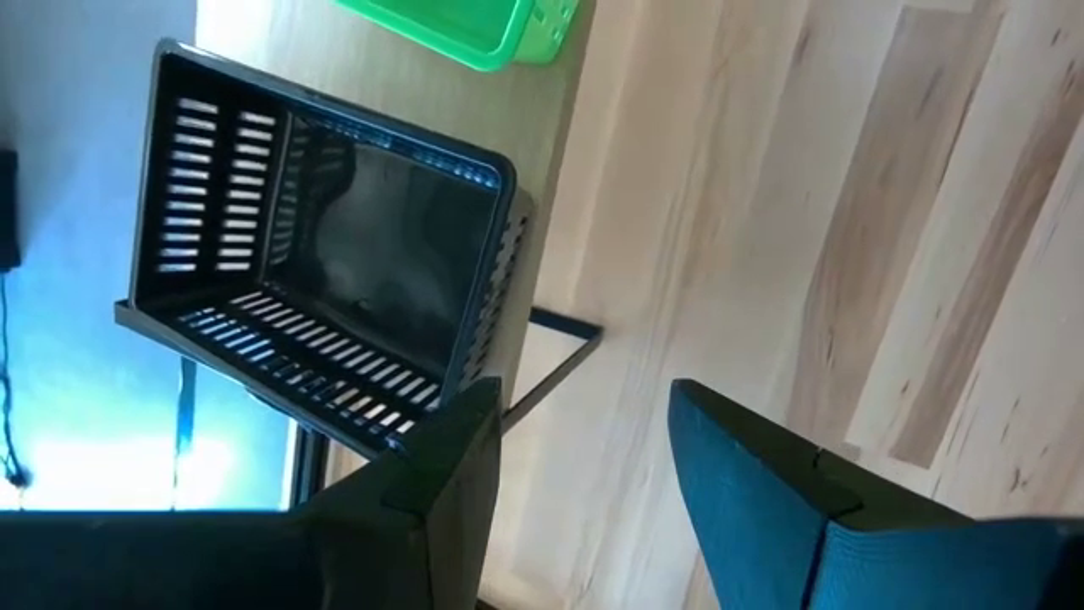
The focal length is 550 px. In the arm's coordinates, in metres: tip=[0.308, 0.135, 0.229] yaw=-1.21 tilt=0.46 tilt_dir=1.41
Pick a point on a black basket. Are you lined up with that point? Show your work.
Black basket: pixel (258, 278)
Spot straight below the gripper: (724, 295)
Error right in the image ≈ -0.199 m
Error up in the image ≈ 0.015 m
Image right, in the arm's axes = (cos(yaw), sin(yaw)) = (cos(-1.21), sin(-1.21)) = (0.353, -0.936)
Image up, in the arm's axes = (-sin(yaw), cos(yaw)) = (0.936, 0.353)
Move = error right × image right + error up × image up = -0.199 × (0.353, -0.936) + 0.015 × (0.936, 0.353) = (-0.056, 0.192) m
New position = tip + move = (0.308, 0.135) + (-0.056, 0.192) = (0.252, 0.327) m
Length of the move = √((-0.056)² + 0.192²) = 0.200 m
Lined up (within 0.02 m)? 0.200 ≥ 0.02, so no
